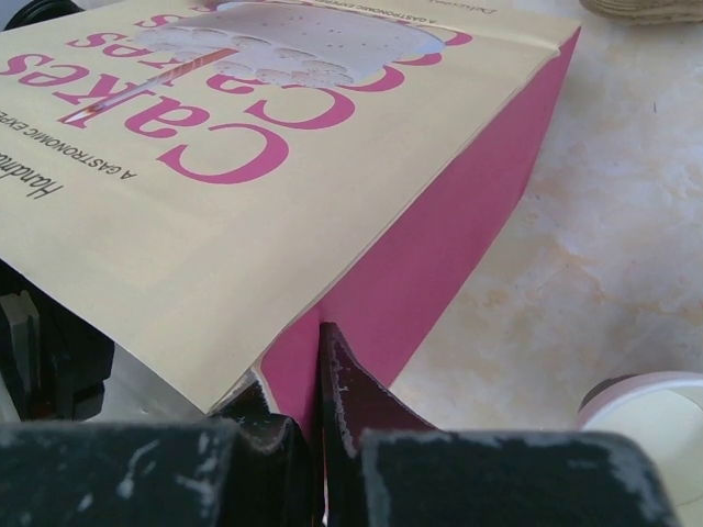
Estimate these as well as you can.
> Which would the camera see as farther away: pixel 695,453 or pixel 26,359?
pixel 695,453
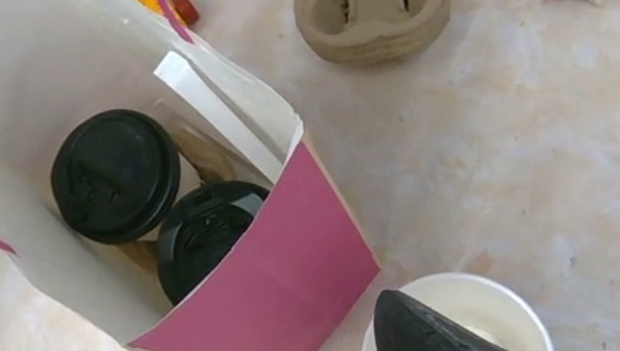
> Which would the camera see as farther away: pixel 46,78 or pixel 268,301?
pixel 46,78
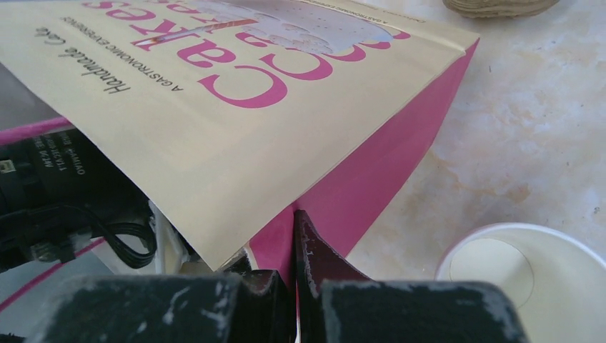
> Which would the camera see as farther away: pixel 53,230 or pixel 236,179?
pixel 53,230
